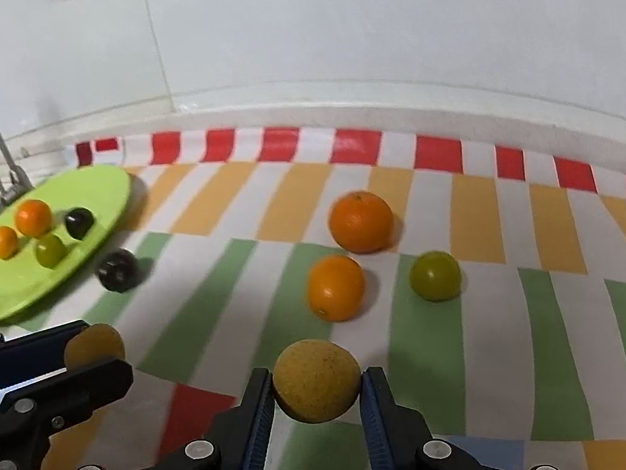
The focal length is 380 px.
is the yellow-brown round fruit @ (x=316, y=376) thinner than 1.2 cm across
No.
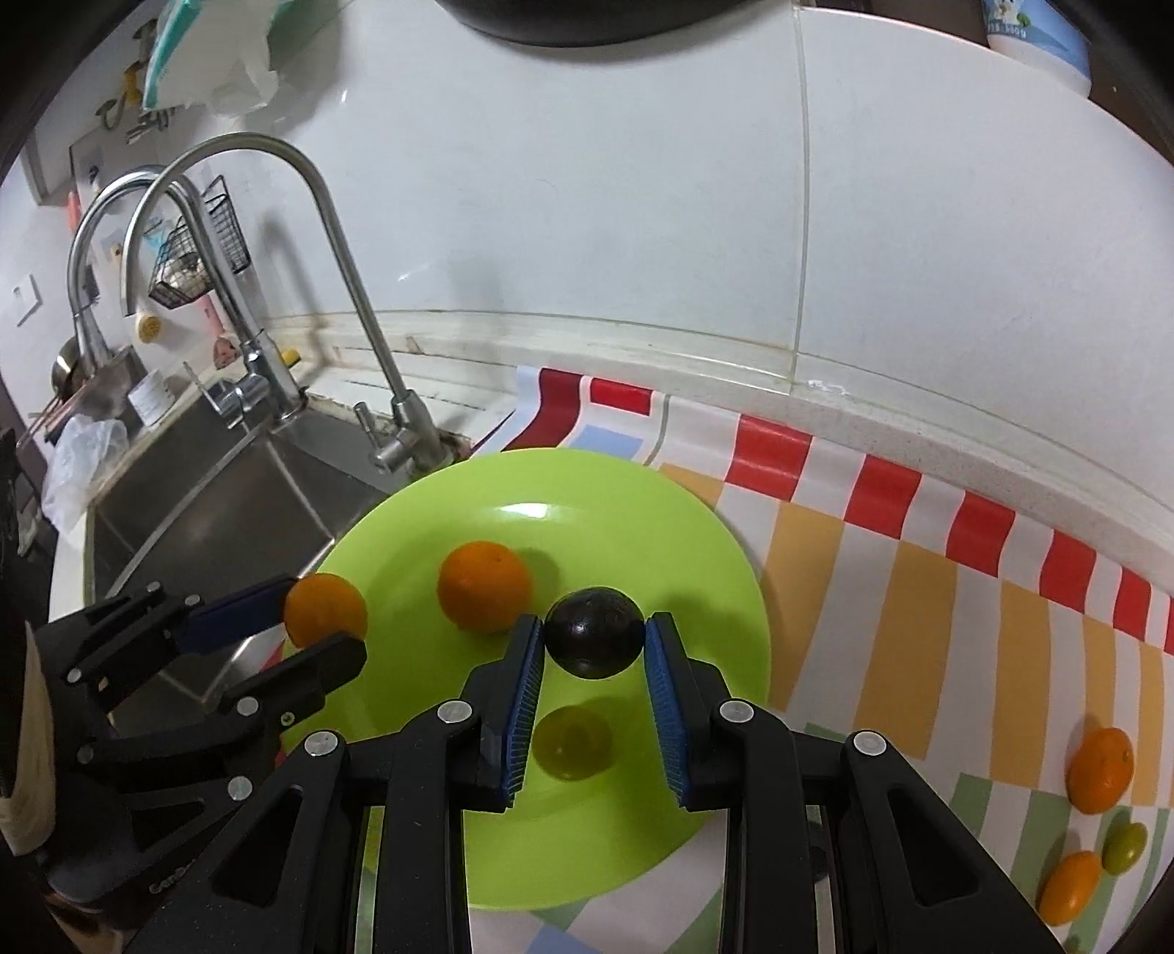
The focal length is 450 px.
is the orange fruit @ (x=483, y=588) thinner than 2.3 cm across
No.
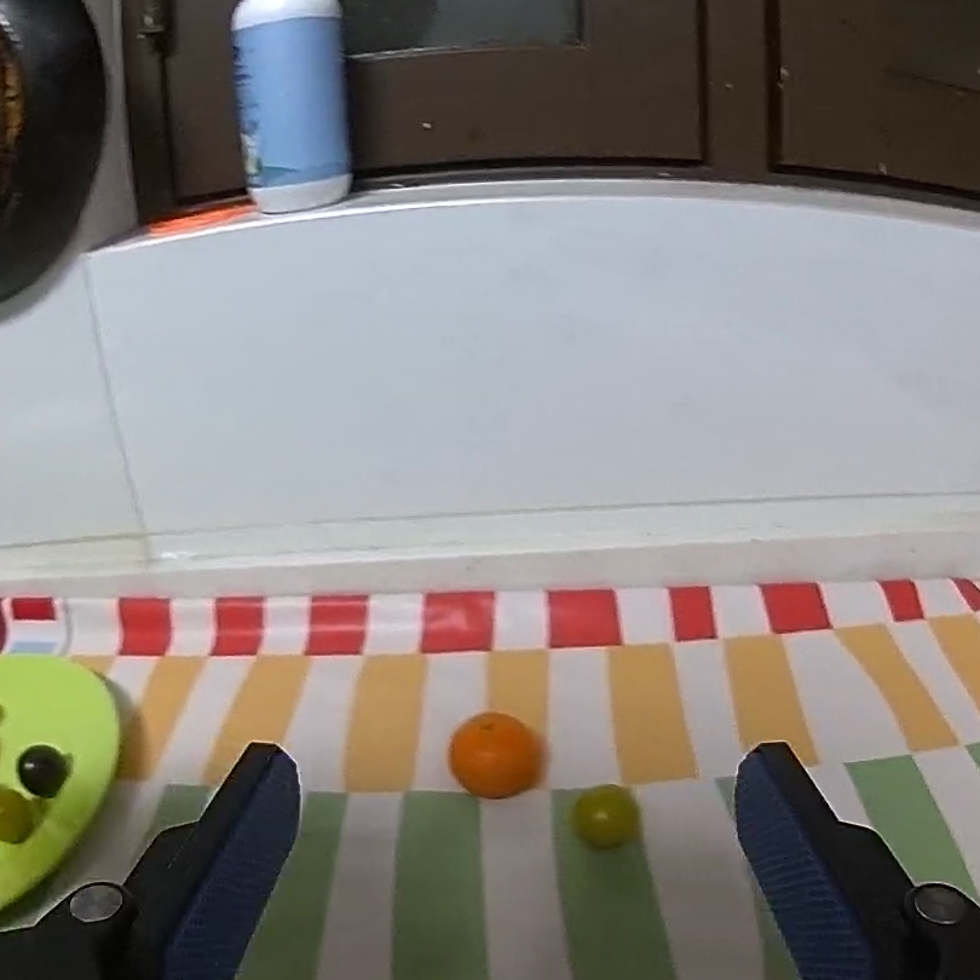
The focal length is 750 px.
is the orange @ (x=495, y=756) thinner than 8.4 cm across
Yes.
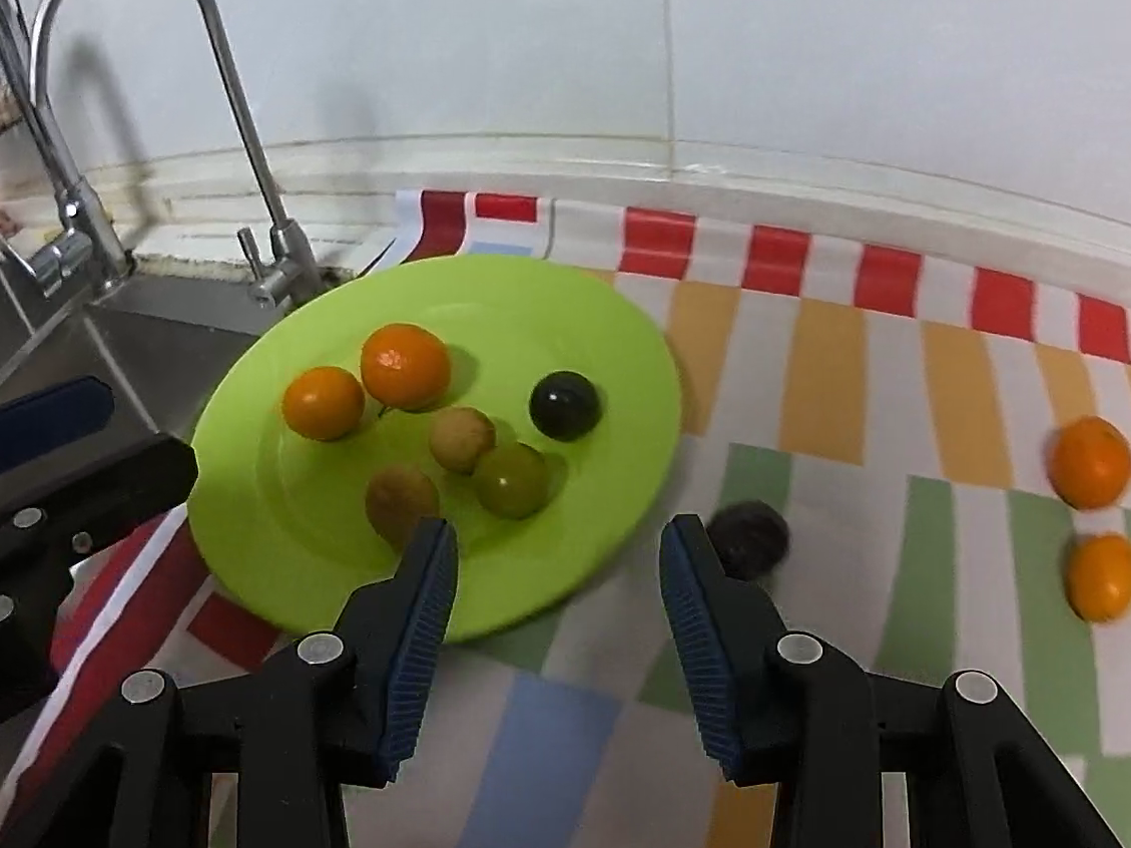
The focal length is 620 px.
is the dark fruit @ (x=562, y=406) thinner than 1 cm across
No.
